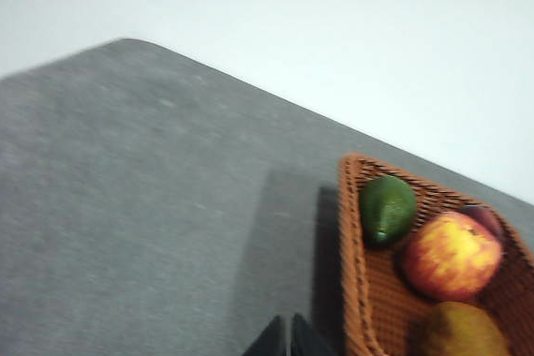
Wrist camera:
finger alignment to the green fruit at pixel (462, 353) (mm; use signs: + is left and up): -102, -90
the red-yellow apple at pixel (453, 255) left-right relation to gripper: right
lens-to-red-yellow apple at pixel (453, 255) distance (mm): 329
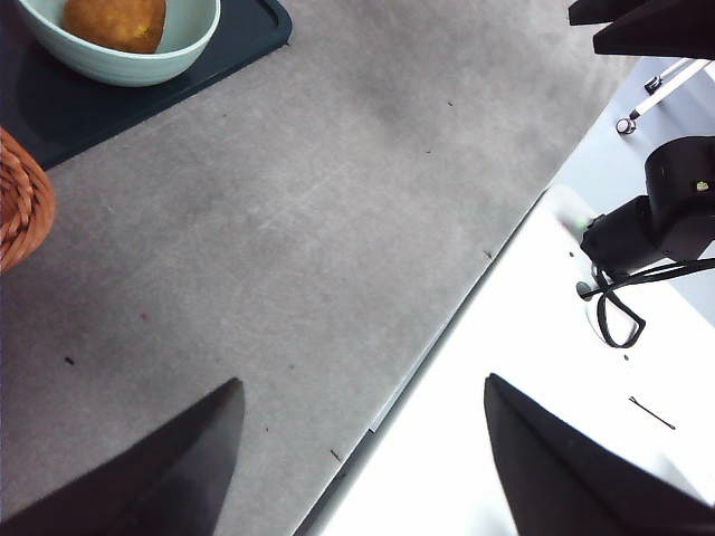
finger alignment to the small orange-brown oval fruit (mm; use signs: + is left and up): 150, 101
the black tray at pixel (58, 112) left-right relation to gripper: left
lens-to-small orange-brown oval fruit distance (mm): 309
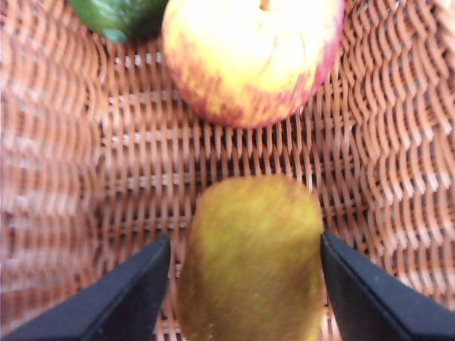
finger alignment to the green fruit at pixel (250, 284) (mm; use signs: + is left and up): 0, -5
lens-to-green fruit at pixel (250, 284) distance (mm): 111
